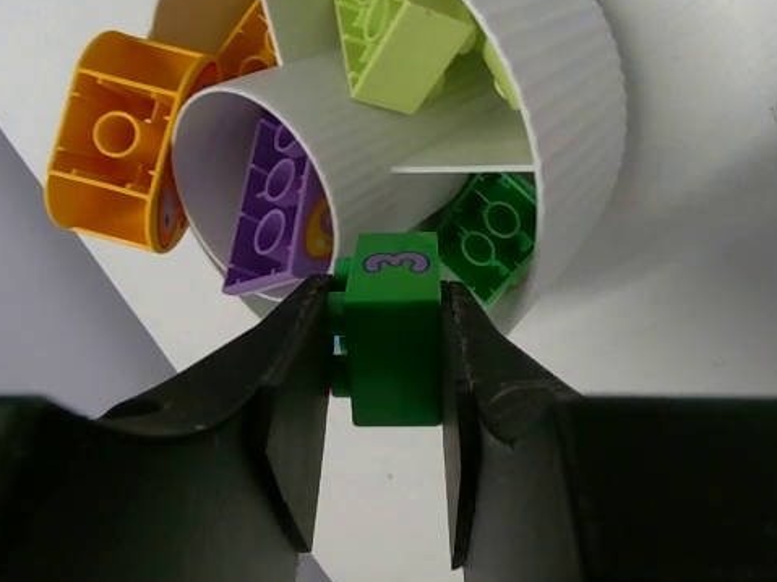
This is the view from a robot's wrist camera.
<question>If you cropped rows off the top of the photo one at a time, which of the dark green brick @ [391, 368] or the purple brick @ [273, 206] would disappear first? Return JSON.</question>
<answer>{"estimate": "the purple brick"}</answer>
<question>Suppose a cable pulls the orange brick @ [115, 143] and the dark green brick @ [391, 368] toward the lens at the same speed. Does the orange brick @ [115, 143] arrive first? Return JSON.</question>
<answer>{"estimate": "no"}</answer>
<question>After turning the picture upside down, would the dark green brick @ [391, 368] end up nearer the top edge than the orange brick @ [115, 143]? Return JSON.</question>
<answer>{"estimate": "yes"}</answer>
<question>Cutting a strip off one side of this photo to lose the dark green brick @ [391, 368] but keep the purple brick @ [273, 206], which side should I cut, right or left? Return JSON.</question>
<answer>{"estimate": "right"}</answer>
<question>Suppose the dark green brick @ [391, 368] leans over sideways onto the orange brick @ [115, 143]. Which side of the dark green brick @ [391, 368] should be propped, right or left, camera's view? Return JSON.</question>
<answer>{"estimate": "left"}</answer>
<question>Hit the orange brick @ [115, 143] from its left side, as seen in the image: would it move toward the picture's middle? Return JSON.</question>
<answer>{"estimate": "yes"}</answer>
